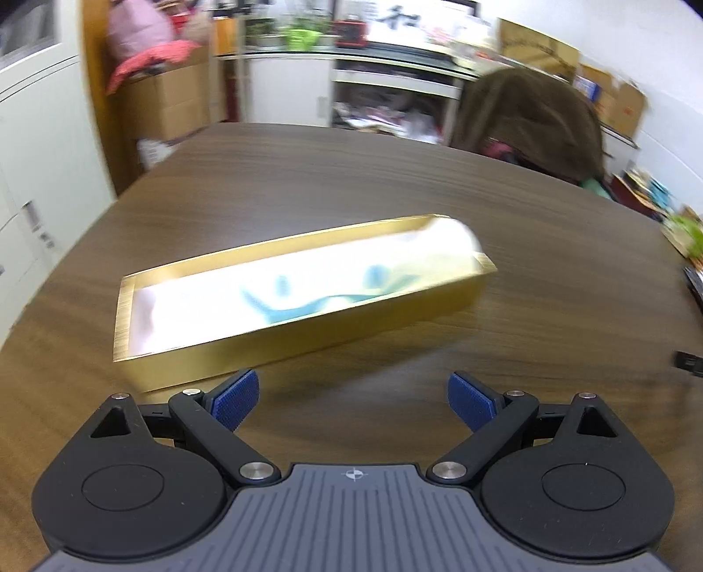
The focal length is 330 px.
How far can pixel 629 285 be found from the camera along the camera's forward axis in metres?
0.365

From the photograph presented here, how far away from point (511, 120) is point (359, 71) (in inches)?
30.29

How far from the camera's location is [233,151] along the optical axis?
0.511 metres

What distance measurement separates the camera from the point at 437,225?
300mm

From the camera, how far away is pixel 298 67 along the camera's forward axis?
51.81 inches

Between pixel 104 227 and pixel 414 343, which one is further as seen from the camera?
pixel 104 227

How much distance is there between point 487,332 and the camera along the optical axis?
0.935 feet

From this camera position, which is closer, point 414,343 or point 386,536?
point 386,536

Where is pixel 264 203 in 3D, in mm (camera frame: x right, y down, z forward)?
(-112, -118, 399)

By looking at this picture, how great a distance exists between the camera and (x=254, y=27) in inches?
49.81

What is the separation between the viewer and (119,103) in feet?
3.962

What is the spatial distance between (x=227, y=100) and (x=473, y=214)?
154.9 centimetres

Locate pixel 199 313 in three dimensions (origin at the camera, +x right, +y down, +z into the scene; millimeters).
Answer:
(-110, 12, 220)

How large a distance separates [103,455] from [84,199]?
4.472 ft

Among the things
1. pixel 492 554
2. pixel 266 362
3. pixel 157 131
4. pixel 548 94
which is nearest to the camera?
pixel 492 554

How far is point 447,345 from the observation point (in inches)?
10.70

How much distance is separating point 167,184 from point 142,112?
1327 millimetres

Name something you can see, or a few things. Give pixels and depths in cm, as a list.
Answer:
- shopping bag (307, 287): 24.1 cm
- long gold box (303, 328): 23.3 cm
- brown table (351, 193): 42.9 cm
